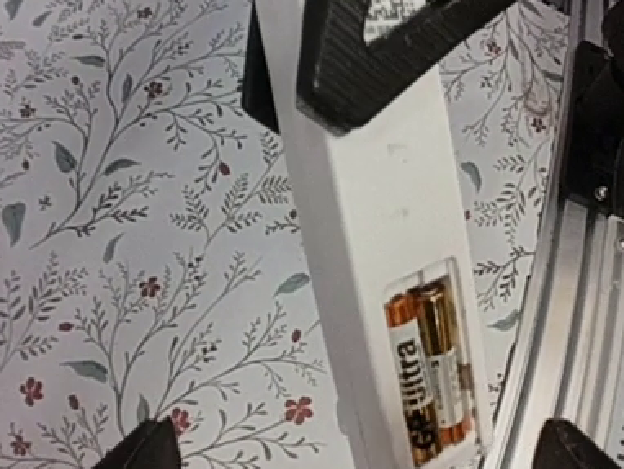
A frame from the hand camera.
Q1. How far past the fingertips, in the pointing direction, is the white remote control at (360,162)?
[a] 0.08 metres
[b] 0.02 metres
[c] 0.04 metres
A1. [c]

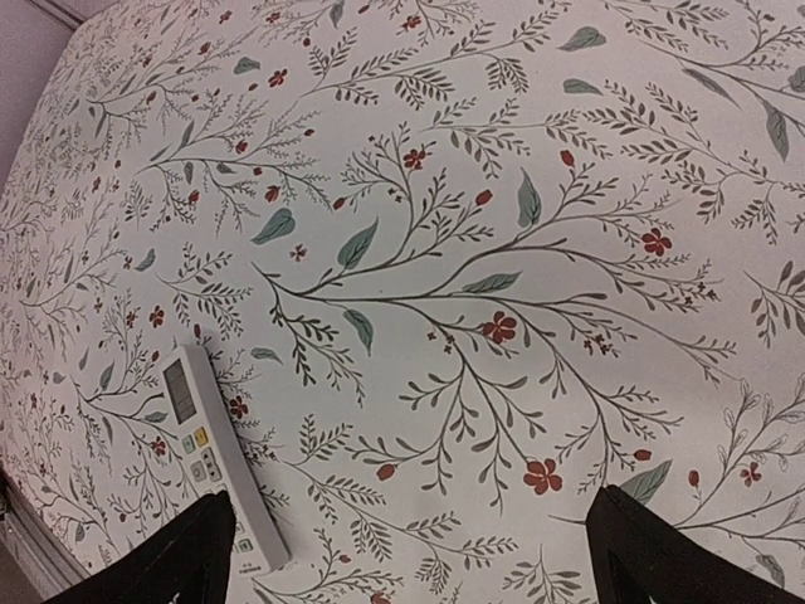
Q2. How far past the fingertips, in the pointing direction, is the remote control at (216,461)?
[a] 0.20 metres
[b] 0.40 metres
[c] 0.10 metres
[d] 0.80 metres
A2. [c]

